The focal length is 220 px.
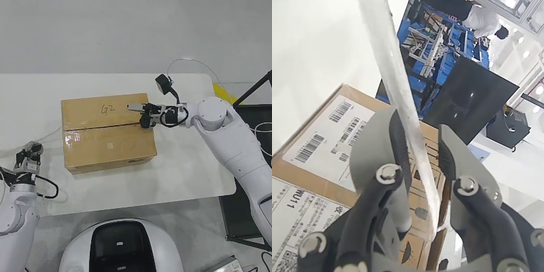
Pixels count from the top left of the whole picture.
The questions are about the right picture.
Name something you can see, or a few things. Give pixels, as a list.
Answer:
- clear tape strip (383, 22)

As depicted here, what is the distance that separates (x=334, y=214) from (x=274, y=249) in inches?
1.80

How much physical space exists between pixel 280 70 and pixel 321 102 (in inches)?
3.52

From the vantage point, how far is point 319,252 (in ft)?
0.247

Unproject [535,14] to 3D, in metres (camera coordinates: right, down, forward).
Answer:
(1.983, -1.908, 3.072)

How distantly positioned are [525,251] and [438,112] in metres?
3.054

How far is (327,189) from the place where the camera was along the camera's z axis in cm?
19.7

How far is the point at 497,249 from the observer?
65 millimetres

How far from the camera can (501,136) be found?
3986 mm

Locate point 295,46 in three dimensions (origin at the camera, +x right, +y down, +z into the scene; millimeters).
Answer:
(-78, -63, 156)

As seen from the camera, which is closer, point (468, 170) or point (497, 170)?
point (468, 170)

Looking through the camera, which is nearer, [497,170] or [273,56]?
[273,56]

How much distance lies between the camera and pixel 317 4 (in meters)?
0.154

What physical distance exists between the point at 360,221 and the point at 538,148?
5.182m

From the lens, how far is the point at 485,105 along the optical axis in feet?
9.192

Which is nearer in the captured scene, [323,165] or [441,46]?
[323,165]

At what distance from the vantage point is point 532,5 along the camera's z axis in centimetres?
288.8

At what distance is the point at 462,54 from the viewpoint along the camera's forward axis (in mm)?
4476
